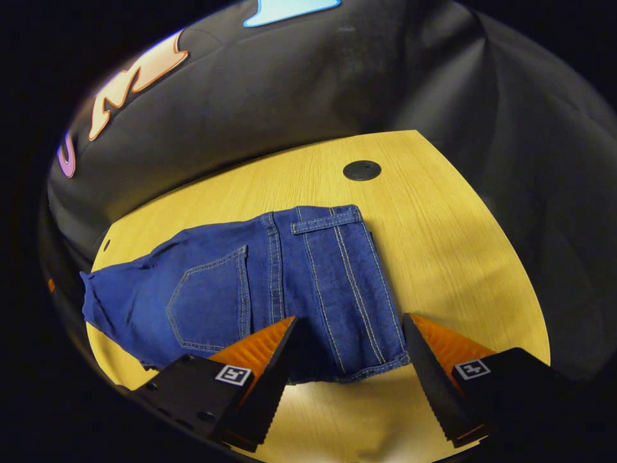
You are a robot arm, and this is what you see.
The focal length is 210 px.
the spot at pixel [409, 262] distance from lens (metres)	0.167
distance from camera to the spot at pixel [458, 190] (metres)	0.202
camera-to-spot at pixel [486, 296] distance (metres)	0.116
